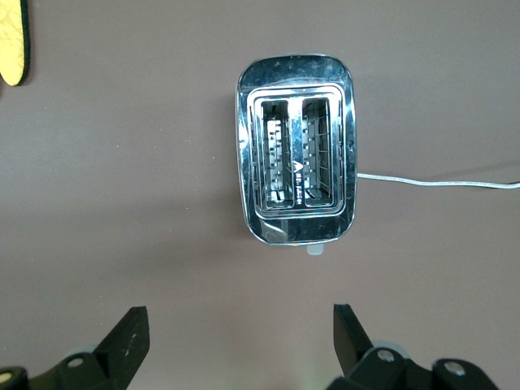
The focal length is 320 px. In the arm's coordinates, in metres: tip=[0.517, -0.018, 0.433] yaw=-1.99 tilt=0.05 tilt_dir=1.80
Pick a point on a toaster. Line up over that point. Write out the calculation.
Toaster: at (296, 150)
Spot straight below the gripper: (259, 213)
Offset right in the picture ≈ 0.049 m
Offset up in the picture ≈ 0.081 m
Picture right, in the arm's axes = (cos(yaw), sin(yaw)) = (cos(-1.99), sin(-1.99)) = (-0.407, -0.913)
Picture up, in the arm's axes = (-sin(yaw), cos(yaw)) = (0.913, -0.407)
Move = offset right * picture right + offset up * picture up = 0.049 * (-0.407, -0.913) + 0.081 * (0.913, -0.407) = (0.054, -0.078) m
New position = tip + move = (0.517, -0.018) + (0.054, -0.078) = (0.571, -0.096) m
Distance to move = sqrt(0.054^2 + (-0.078)^2) = 0.095 m
Lined up to begin with (within 0.02 m)? 0.095 >= 0.02, so no
